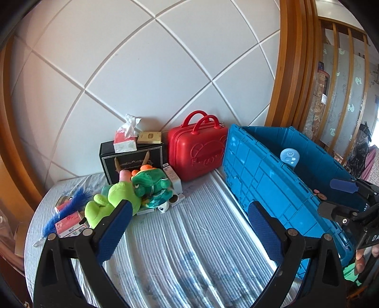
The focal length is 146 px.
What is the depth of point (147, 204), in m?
0.458
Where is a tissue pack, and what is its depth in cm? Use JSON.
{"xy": [126, 140], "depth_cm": 49.5}
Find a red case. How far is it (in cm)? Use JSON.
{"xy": [196, 151], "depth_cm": 58.4}
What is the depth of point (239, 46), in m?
0.557
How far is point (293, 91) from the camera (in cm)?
68.5
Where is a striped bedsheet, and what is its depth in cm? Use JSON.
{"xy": [189, 249], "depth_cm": 41.3}
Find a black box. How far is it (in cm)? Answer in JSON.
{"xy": [133, 161], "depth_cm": 57.3}
